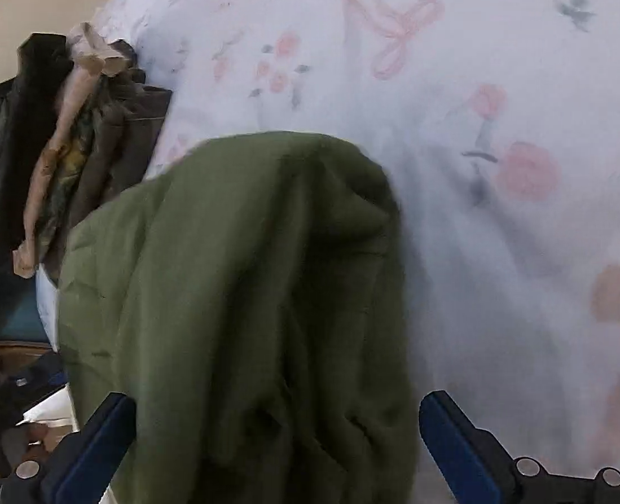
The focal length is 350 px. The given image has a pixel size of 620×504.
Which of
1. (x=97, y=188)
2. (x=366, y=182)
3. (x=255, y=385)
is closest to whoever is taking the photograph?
(x=255, y=385)

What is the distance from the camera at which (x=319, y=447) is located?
0.103m

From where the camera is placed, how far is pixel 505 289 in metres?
0.101

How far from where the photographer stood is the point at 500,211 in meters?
0.105

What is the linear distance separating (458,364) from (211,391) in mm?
83

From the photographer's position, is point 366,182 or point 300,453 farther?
point 366,182

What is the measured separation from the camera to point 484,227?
0.108 metres

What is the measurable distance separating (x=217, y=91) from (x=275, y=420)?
0.746 ft

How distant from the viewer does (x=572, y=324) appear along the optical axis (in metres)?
0.083

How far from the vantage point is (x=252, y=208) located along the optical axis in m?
0.096

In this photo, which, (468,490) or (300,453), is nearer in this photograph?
(468,490)

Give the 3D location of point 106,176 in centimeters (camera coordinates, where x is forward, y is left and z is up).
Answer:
(31.9, 21.1, 8.7)

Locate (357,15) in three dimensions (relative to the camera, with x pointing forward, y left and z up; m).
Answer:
(0.152, -0.028, 0.126)

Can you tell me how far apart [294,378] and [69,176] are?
37.7cm

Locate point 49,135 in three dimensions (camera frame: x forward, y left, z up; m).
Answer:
(0.280, 0.270, 0.136)

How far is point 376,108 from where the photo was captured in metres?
0.143

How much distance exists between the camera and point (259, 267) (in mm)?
98

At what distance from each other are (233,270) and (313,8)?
0.177 m

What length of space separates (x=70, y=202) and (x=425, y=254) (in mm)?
408

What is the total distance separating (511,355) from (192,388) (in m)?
0.099

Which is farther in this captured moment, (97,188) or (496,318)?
(97,188)

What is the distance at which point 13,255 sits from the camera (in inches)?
14.52

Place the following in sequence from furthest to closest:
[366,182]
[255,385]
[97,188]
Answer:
[97,188], [366,182], [255,385]
